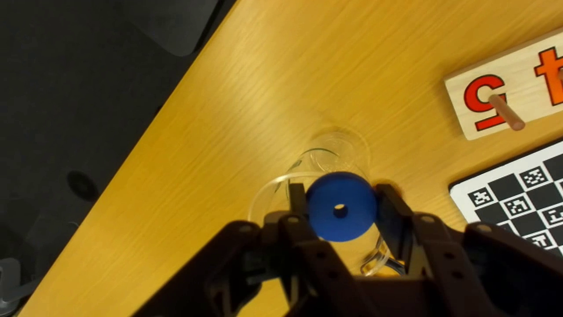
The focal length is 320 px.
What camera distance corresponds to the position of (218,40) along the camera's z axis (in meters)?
0.28

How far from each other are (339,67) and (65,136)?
1302mm

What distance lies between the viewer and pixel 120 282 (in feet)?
1.70

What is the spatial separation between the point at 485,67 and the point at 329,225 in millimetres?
165

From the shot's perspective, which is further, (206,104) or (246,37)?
(206,104)

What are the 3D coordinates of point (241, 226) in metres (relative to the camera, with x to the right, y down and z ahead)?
(-0.015, 0.024, 0.119)

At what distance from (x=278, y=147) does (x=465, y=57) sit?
0.17m

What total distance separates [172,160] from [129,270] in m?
0.24

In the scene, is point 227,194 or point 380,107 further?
point 227,194

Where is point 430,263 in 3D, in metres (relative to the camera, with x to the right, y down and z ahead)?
(0.043, 0.030, 0.093)

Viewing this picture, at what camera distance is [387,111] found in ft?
0.89

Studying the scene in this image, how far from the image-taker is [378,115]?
0.905 ft

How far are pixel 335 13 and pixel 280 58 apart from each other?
5.7cm

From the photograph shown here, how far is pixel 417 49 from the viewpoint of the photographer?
243mm

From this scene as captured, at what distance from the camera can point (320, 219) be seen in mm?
169

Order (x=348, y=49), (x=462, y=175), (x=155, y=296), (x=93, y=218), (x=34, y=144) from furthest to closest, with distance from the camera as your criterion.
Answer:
(x=34, y=144) > (x=93, y=218) > (x=462, y=175) > (x=348, y=49) > (x=155, y=296)

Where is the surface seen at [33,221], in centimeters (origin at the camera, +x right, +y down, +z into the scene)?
(-119.4, 29.0, 154.6)

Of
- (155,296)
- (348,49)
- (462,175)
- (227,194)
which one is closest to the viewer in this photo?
(155,296)

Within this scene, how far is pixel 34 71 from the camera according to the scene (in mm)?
1092

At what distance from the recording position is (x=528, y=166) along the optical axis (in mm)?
256

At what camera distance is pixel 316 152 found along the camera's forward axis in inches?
11.66

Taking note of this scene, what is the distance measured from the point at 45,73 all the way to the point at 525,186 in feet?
4.36

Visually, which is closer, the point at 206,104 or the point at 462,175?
the point at 462,175
